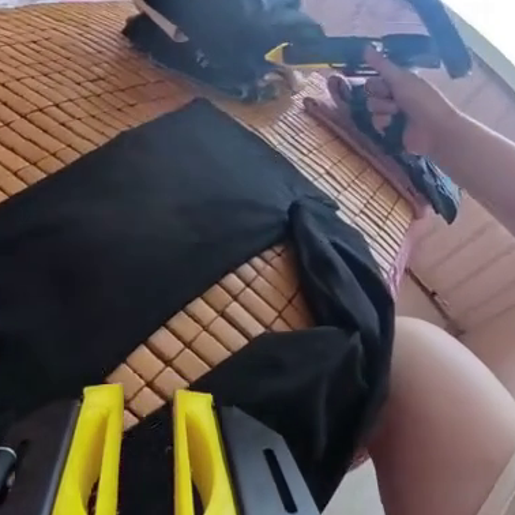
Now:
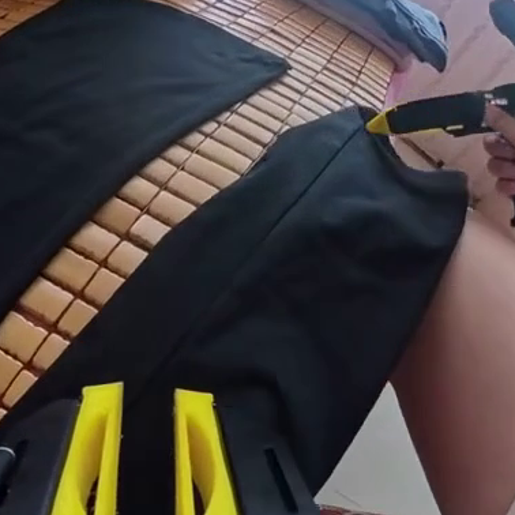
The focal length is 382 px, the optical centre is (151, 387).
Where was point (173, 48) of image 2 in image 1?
[259, 176]
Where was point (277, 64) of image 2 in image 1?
[329, 204]
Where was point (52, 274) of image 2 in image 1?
[173, 328]
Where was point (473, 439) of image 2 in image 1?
[433, 500]
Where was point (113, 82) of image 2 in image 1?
[218, 195]
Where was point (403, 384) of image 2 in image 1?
[383, 461]
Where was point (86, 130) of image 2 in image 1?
[200, 229]
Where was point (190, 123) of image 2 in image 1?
[268, 242]
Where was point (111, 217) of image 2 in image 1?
[214, 299]
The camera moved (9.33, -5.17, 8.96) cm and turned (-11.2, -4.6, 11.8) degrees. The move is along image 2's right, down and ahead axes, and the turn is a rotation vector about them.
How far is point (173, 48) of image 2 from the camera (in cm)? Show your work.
In image 1: (259, 176)
Lens distortion: too large to triangulate
Depth by eye ≈ 31.9 cm
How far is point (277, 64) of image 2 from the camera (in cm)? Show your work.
In image 1: (329, 204)
Lens distortion: too large to triangulate
Depth by eye ≈ 34.1 cm
